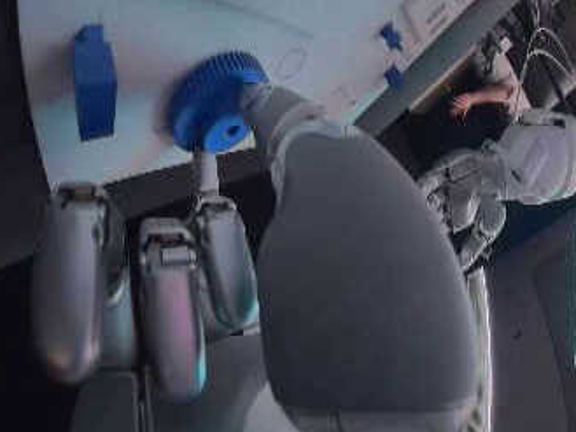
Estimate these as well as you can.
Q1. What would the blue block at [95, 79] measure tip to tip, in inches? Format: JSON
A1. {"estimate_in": 1.3}

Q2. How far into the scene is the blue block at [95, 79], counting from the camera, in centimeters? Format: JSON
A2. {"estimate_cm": 5.6}

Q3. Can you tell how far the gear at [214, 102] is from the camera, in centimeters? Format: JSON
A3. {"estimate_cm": 12.6}

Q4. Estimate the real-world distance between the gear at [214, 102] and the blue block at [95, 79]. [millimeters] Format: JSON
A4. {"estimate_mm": 75}

